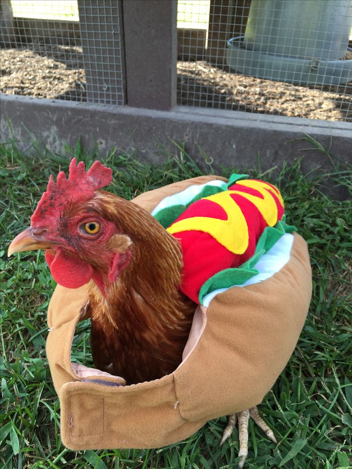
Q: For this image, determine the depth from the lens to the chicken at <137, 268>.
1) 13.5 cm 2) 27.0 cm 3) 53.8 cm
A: 3
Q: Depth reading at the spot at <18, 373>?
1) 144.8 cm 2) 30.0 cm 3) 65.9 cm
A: 3
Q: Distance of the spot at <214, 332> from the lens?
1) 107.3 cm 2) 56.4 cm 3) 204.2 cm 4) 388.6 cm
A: 2
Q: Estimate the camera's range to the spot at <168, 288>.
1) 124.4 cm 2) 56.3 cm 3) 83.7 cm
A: 2
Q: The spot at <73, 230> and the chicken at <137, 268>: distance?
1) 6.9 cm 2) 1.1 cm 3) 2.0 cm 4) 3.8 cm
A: 1
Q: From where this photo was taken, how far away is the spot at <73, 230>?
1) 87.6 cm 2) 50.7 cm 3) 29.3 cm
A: 2
